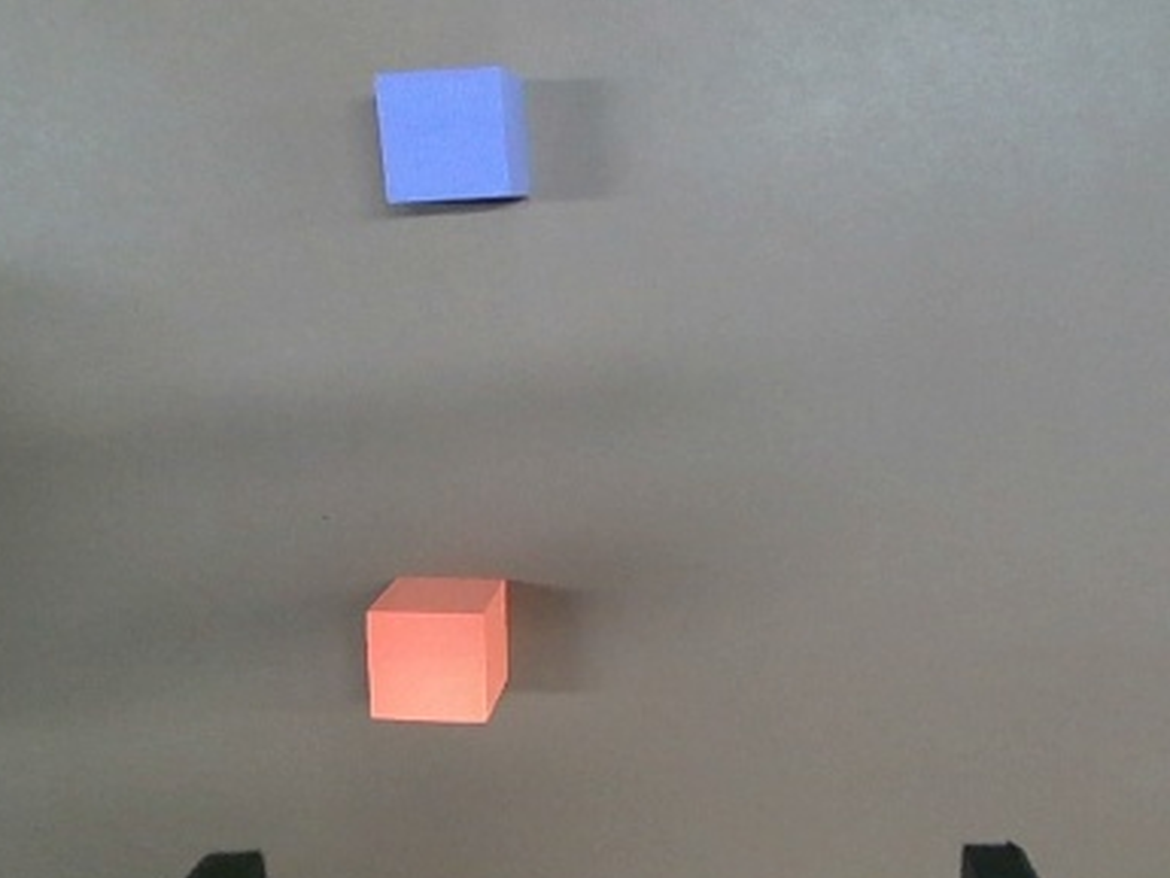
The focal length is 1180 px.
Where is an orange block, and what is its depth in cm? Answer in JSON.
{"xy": [439, 654], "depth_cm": 60.3}
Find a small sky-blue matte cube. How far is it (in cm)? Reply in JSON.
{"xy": [454, 123], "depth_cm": 54.9}
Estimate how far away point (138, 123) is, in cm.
61.4
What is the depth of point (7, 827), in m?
0.713
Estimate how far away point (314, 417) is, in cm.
64.7
